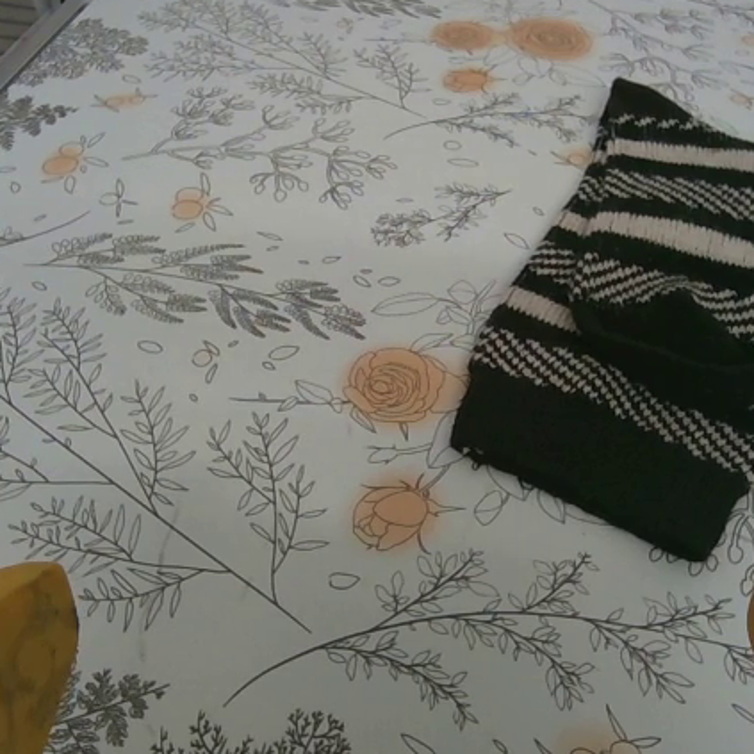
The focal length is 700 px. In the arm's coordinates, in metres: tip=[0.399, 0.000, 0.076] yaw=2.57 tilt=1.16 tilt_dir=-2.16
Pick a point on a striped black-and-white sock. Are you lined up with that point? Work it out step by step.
Striped black-and-white sock: at (672, 300)
Where the gripper would land, going straight down: (401, 721)
Offset right in the image ~ 0.079 m
Offset up in the image ~ 0.106 m
Image right, in the arm's axes = (cos(yaw), sin(yaw)) = (cos(2.57), sin(2.57)) = (-0.841, 0.541)
Image up, in the arm's axes = (-sin(yaw), cos(yaw)) = (-0.541, -0.841)
Move = offset right * image right + offset up * image up = 0.079 * (-0.841, 0.541) + 0.106 * (-0.541, -0.841) = (-0.124, -0.046) m
New position = tip + move = (0.399, 0.000) + (-0.124, -0.046) = (0.275, -0.046) m
Distance to move = sqrt((-0.124)**2 + (-0.046)**2) = 0.132 m
Lined up (within 0.02 m)? 0.132 >= 0.02, so no
